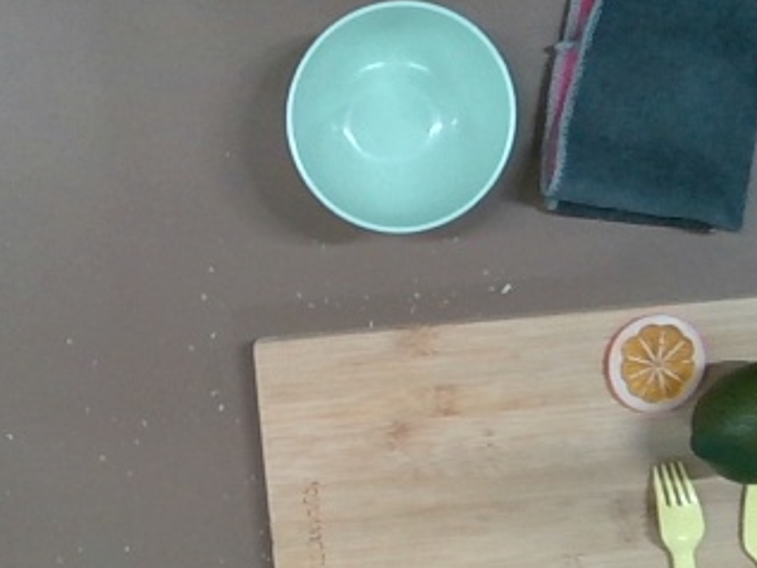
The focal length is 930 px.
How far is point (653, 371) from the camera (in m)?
0.535
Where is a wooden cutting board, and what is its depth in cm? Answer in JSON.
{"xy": [457, 471], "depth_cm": 55.0}
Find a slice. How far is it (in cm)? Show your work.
Pixel: (657, 352)
Opposite edges: (607, 363), (705, 363)
Size in the image = 705 - 607 = 98 px
Actual size ~ 5.7 cm
Distance = focal length * actual size / size in the image = 930 * 5.7 / 98 = 54.1 cm
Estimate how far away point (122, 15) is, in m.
0.530
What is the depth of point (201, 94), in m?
0.535
